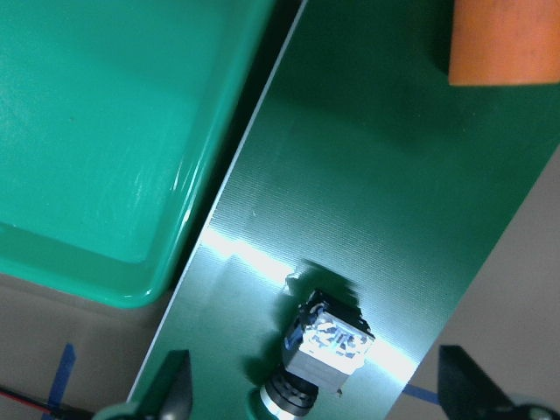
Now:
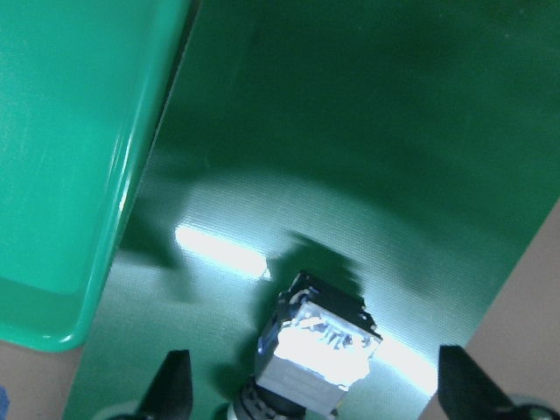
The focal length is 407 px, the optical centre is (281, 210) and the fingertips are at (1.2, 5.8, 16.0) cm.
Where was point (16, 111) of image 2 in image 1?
[110, 111]
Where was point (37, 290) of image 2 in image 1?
[110, 259]
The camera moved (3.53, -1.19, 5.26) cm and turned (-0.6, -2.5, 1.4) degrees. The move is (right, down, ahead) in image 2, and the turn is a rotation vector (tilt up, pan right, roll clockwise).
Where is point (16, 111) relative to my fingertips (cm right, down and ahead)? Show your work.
In image 1: (110, 111)
Lens distortion: small
With the camera's turn undone = (110, 111) rotated by (0.6, 2.5, -1.4) degrees = (128, 112)
Parallax in x = 128 - 16 = 112 px
Pixels from centre = 128 - 281 = -153 px
Depth = (focal length * move right - pixels from centre * move ahead) / parallax = (407 * 3.53 - (-153) * 5.26) / 112 = (1436.71 - (-804.78)) / 112 = 2241.49 / 112 = 20.0 cm
Right of the camera = (x - centre x) * depth / focal length = (16 - 281) * 20.0 / 407 = -13.0 cm
Down from the camera = (y - centre y) * depth / focal length = (111 - 210) * 20.0 / 407 = -4.9 cm
From the fingertips = (right, down, depth) - fingertips = (-13.0, -4.9, 20.0) - (1.2, 5.8, 16.0) = (-14.2, -10.7, 4.0) cm
If I closed now, would that point be between the fingertips? no
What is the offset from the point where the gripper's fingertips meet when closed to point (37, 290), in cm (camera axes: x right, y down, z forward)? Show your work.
In image 1: (110, 259)
Lens distortion: small
With the camera's turn undone = (110, 259) rotated by (0.6, 2.5, -1.4) degrees = (132, 258)
Parallax in x = 132 - 37 = 95 px
Pixels from centre = 132 - 281 = -149 px
Depth = (focal length * move right - pixels from centre * move ahead) / parallax = (407 * 3.53 - (-149) * 5.26) / 95 = (1436.71 - (-783.74)) / 95 = 2220.45 / 95 = 23.4 cm
Right of the camera = (x - centre x) * depth / focal length = (37 - 281) * 23.4 / 407 = -14.0 cm
Down from the camera = (y - centre y) * depth / focal length = (290 - 210) * 23.4 / 407 = 4.6 cm
From the fingertips = (right, down, depth) - fingertips = (-14.0, 4.6, 23.4) - (1.2, 5.8, 16.0) = (-15.2, -1.2, 7.4) cm
If I closed now, would that point be between the fingertips? no
